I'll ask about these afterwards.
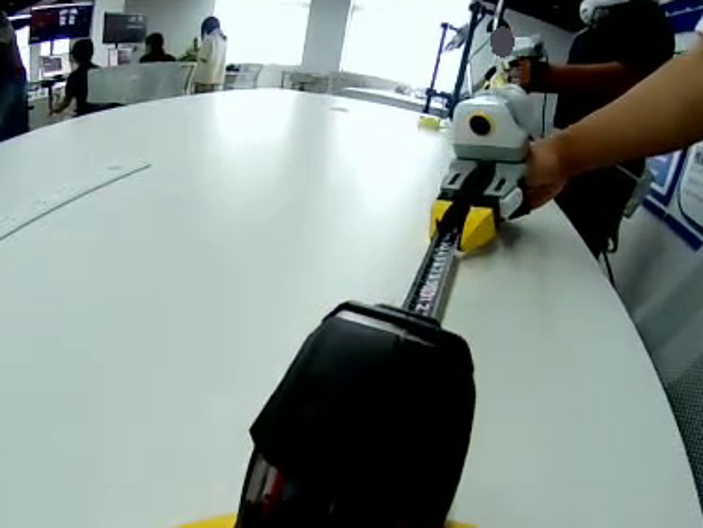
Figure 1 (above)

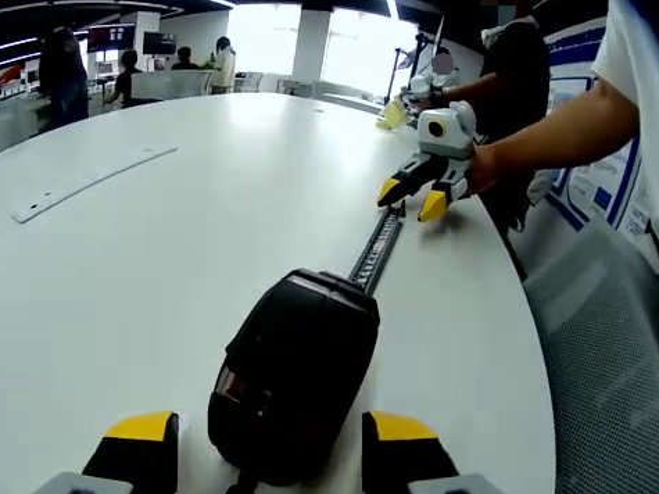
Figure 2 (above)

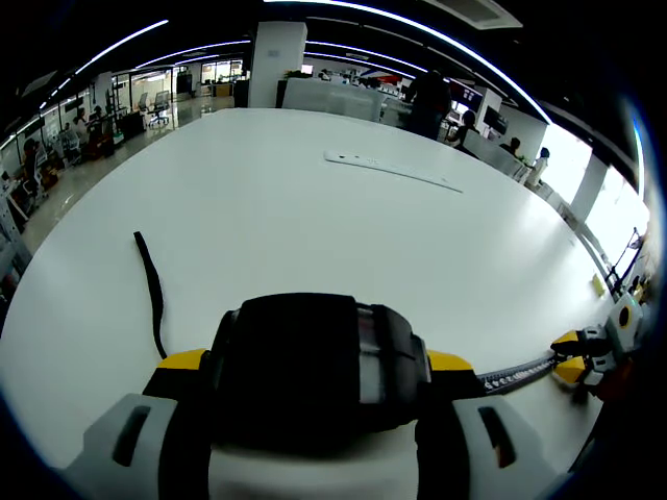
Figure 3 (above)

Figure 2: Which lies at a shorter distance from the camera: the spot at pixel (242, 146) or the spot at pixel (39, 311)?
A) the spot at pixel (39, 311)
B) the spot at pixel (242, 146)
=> A
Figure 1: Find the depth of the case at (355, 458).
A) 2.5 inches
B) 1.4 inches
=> A
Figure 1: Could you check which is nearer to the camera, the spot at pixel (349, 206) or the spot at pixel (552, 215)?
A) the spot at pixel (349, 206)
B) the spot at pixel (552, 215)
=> A
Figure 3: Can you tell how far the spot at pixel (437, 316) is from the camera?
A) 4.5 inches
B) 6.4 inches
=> B
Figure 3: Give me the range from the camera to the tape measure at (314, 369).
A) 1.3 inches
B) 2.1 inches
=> B
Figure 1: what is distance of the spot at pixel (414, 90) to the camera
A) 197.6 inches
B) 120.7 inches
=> A
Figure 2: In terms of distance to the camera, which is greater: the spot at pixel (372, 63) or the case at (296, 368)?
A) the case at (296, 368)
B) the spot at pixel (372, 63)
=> B
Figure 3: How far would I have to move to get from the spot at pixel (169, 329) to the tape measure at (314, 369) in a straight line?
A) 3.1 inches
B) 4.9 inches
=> B
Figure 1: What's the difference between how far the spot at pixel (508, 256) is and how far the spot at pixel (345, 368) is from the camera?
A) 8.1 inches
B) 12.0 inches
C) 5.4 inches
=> B
